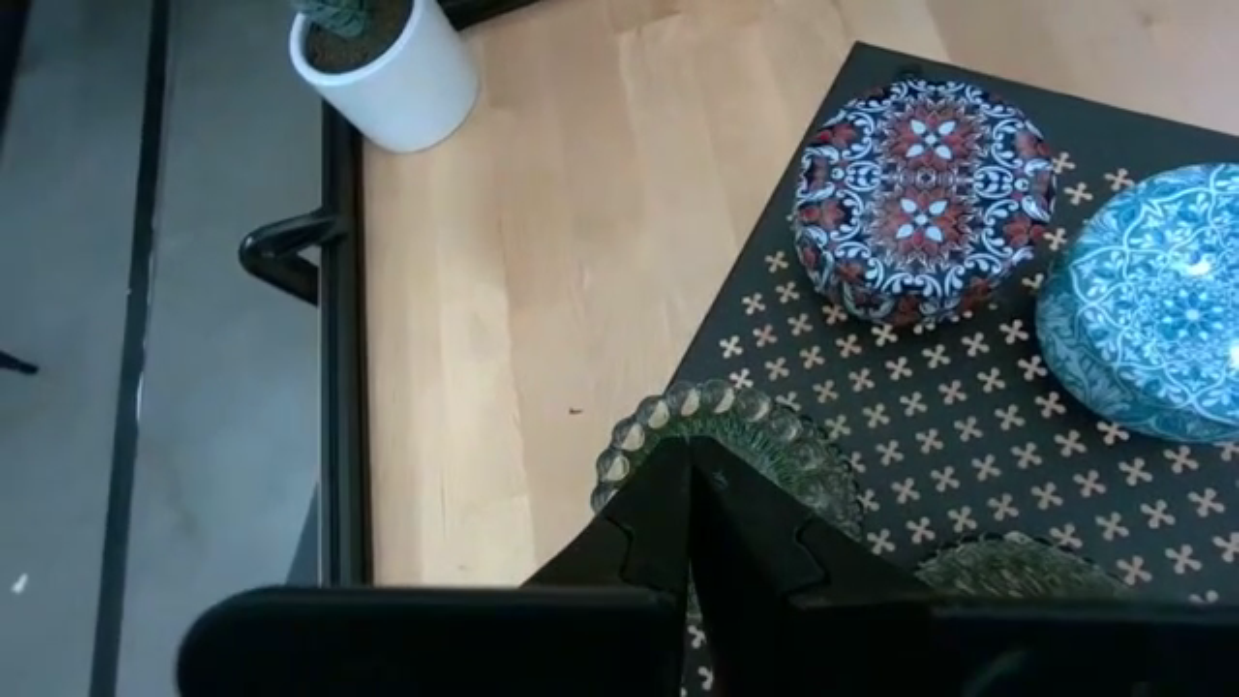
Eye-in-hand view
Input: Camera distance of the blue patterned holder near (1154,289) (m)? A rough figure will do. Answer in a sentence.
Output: The blue patterned holder near (1154,289) has a depth from the camera of 0.14 m.
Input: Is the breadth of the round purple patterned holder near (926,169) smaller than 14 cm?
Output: Yes
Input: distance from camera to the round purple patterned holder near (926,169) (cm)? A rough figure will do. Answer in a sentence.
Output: Measured from the camera, the round purple patterned holder near (926,169) is 16 cm away.
